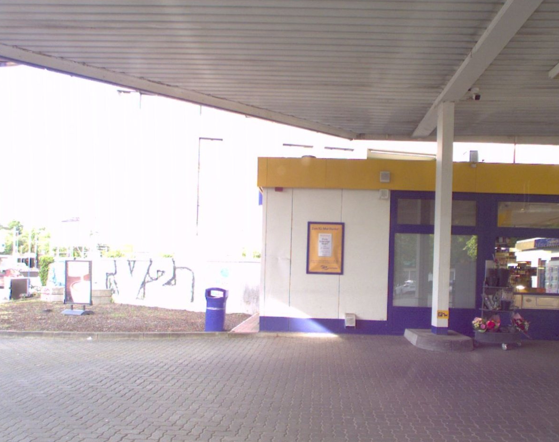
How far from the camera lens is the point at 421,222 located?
9.37 m

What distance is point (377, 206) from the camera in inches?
369

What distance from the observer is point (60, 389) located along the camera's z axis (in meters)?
5.63

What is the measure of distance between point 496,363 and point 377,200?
13.0 feet

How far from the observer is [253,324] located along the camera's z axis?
1035 centimetres

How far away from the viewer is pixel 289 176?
947 centimetres

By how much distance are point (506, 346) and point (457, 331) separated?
3.73 ft

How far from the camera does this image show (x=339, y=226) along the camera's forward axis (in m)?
9.36

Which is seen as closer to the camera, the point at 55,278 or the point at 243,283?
the point at 243,283

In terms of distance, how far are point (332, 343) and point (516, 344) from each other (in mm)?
3398

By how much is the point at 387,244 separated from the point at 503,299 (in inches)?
96.6

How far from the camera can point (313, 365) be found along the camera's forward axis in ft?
22.1

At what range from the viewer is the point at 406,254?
9251 mm

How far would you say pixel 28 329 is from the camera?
1041 cm

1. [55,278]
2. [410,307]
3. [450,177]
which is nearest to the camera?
[450,177]

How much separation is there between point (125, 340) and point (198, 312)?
5.98 m

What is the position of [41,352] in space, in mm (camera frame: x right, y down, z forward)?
(-4258, 2339, 8187)

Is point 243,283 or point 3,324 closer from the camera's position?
point 3,324

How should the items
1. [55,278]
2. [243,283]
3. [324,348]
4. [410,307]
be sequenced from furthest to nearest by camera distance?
[55,278] > [243,283] > [410,307] > [324,348]

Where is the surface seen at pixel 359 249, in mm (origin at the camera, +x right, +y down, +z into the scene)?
(1646, 579, 9287)

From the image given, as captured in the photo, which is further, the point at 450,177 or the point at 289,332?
the point at 289,332

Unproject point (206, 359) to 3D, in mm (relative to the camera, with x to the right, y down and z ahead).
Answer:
(-1164, 2183, 7204)

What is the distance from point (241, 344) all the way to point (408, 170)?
186 inches
